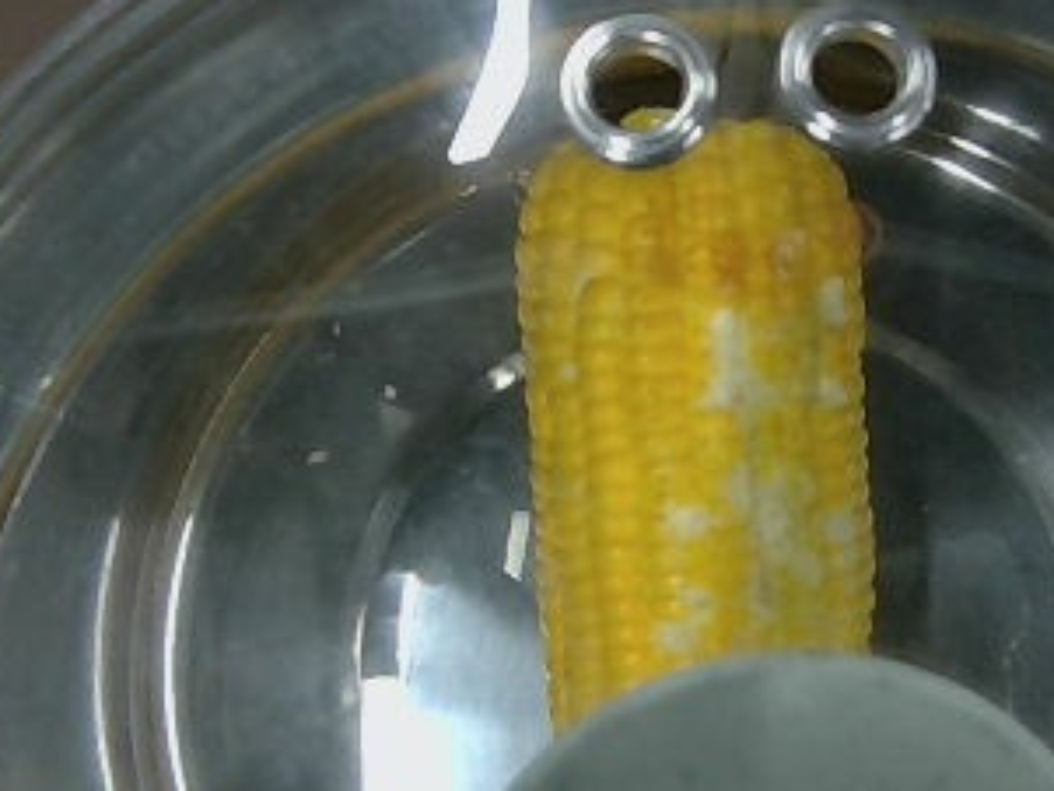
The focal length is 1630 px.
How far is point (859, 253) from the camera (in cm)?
23.9
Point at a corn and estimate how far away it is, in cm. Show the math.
Position in the image: (695, 281)
Edge pixels: (532, 433), (861, 410)
Size in the image = √((861 - 532)² + (433 - 410)²) = 330 px
Real size ≈ 4.8 cm
Distance from the camera = focal length · real size / size in the image = 1630 · 4.8 / 330 = 23.7 cm
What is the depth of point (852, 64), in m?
0.201
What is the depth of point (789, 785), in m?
0.143
